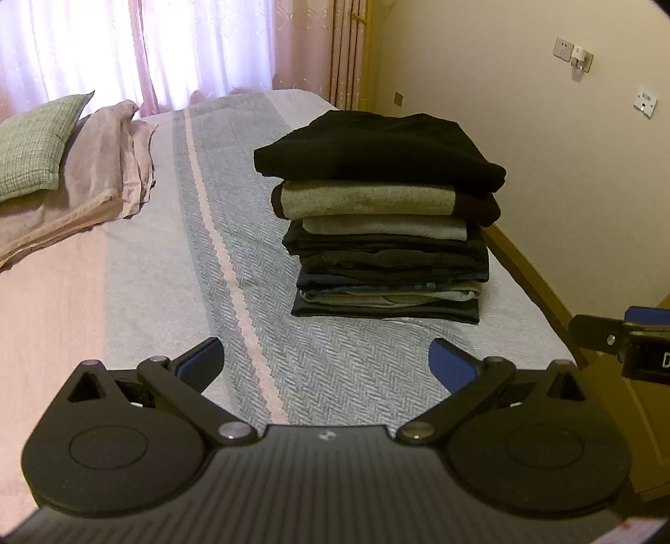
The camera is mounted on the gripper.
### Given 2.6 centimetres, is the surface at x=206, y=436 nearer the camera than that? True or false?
false

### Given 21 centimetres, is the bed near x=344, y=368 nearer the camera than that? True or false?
false

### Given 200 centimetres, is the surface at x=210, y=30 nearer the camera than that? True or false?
true

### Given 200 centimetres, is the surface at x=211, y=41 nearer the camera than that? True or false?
true

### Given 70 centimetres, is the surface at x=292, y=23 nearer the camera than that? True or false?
false

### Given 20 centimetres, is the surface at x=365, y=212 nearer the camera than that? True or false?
false

